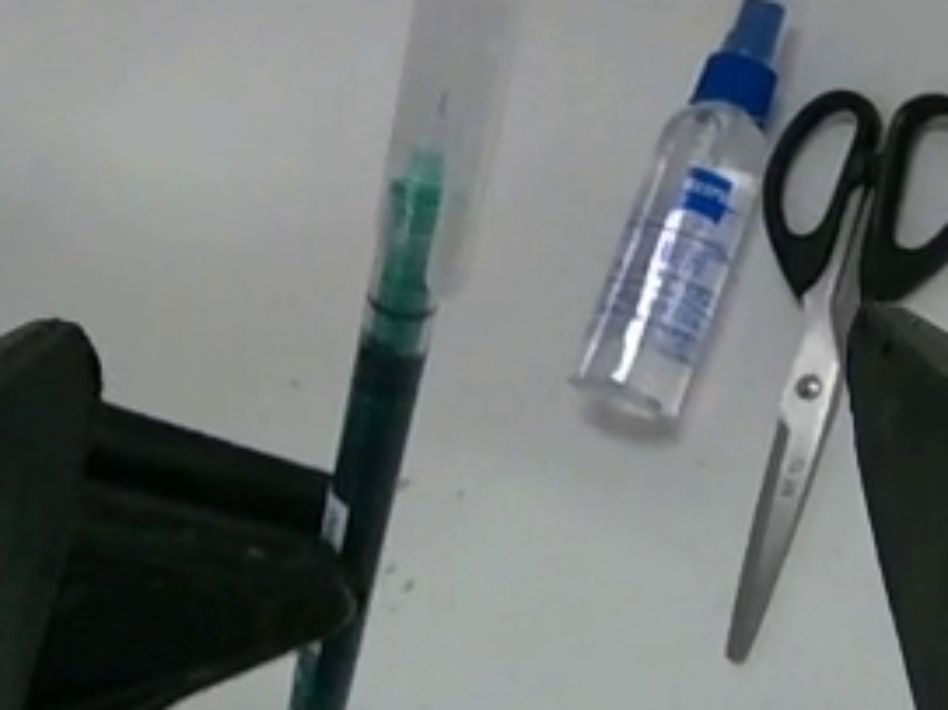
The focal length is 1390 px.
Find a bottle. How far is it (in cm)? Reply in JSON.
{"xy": [676, 243], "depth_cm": 38.5}
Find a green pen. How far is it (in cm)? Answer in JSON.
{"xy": [446, 152], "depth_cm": 17.2}
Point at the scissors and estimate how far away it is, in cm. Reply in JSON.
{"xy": [848, 260], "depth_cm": 37.5}
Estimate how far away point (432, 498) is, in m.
0.429
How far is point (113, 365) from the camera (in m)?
0.560
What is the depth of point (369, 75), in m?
0.544
